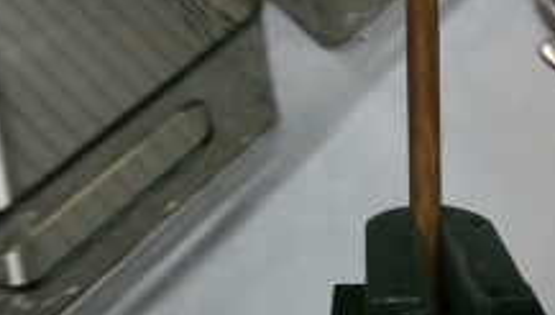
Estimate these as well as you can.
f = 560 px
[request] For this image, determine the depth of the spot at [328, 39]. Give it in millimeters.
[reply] It's roughly 254mm from the lens.
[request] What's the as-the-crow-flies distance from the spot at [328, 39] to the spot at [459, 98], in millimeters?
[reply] 64mm
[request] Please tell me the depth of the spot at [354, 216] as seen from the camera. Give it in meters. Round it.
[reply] It's 0.23m away.
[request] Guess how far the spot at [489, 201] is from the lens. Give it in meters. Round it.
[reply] 0.23m or so.
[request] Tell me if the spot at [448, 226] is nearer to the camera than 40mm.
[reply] No
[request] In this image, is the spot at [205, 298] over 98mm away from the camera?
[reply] Yes
